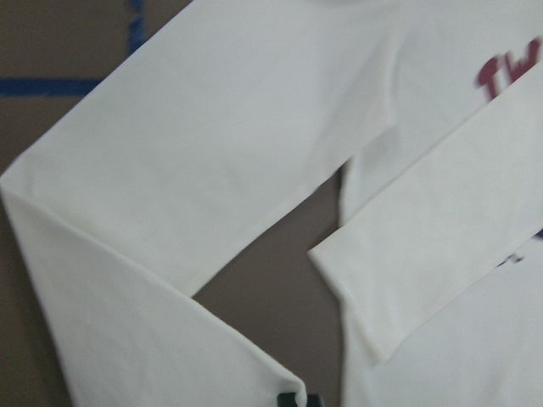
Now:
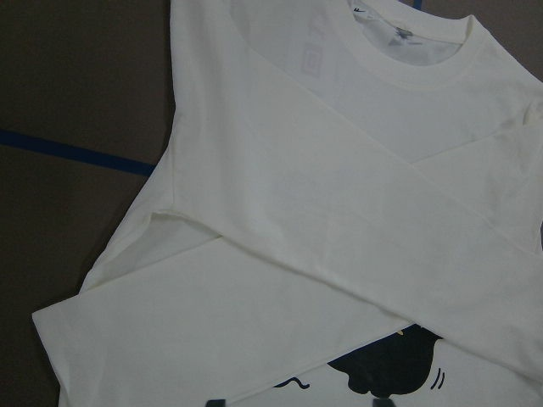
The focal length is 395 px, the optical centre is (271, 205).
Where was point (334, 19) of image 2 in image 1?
out of view
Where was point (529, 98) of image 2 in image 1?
out of view
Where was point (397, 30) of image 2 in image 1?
out of view
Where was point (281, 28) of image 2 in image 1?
out of view
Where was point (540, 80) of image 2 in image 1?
out of view
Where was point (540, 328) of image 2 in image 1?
out of view
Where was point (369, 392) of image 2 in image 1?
hidden
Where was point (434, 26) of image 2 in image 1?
out of view
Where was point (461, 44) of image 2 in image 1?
out of view
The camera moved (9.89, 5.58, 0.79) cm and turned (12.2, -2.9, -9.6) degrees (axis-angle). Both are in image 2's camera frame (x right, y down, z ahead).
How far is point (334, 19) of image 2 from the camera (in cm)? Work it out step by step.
Same point in image 1: out of view, so can't triangulate
Depth ≈ 37.2 cm
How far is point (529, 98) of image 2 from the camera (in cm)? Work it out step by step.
Same point in image 1: out of view, so can't triangulate
Depth ≈ 45.9 cm
